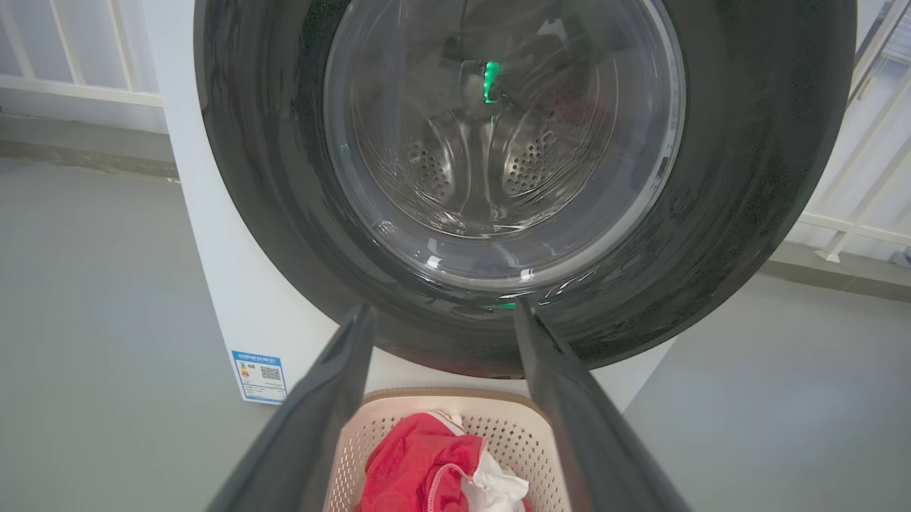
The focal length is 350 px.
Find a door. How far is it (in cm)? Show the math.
Position in the image: (746, 177)
Edge pixels: (228, 189), (813, 189)
Size in the image = 813 - 228 = 585 px
True size ≈ 45.6 cm
Distance = focal length × true size / size in the image = 350 × 45.6 / 585 = 27.3 cm
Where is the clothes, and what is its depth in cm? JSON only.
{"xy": [413, 462], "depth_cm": 34.6}
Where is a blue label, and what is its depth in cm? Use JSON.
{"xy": [259, 375], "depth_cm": 46.0}
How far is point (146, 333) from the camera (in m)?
0.554
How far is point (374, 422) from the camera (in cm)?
42.9
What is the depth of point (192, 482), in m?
0.413
